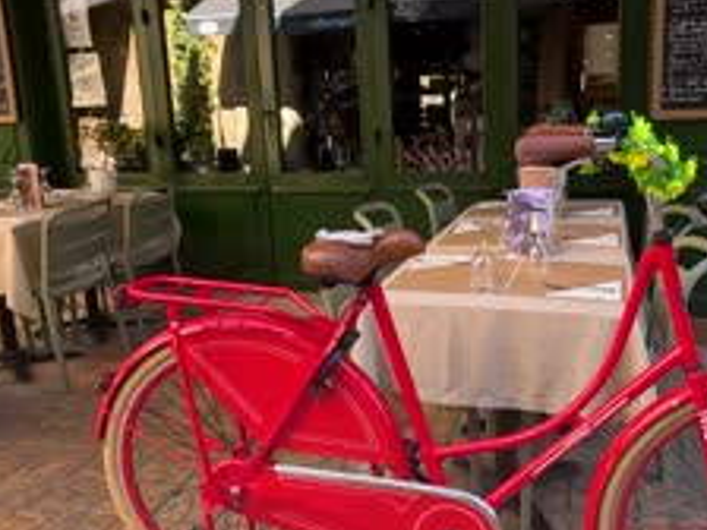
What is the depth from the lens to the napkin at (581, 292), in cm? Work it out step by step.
Opposite edges: (547, 290), (623, 290)
Physical size parallel to the image plane ≈ 20.3 cm
Size in pixels = 623 - 547 = 76 px
Focal length ≈ 810 px
Depth = focal length * physical size / size in pixels = 810 * 20.3 / 76 = 216.4 cm
